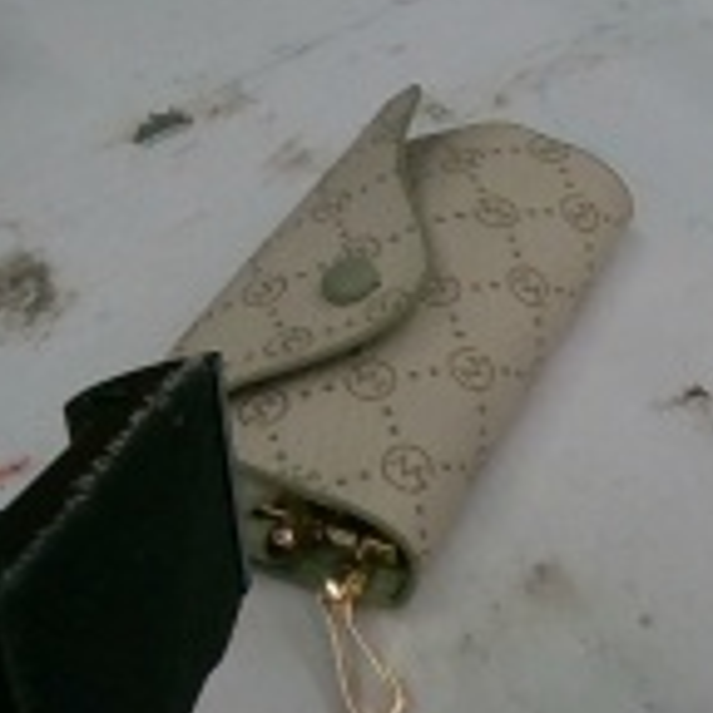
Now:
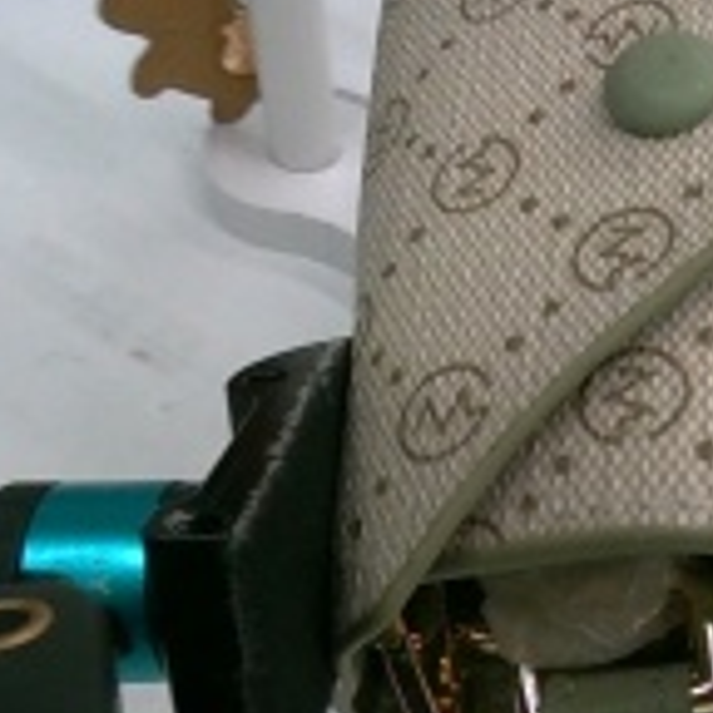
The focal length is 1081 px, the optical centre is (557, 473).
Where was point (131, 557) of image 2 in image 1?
on the gripper
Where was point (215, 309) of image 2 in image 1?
out of view
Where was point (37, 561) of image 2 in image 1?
on the gripper
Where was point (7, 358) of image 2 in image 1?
out of view
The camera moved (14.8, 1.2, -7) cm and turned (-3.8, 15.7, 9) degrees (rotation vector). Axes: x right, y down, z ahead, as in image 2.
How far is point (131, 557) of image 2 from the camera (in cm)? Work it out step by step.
Match in image 1: it moves with the camera, so can't triangulate
Estimated depth ≈ 8.1 cm
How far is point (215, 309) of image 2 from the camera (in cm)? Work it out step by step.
Match in image 1: out of view, so can't triangulate
Estimated depth ≈ 29.1 cm
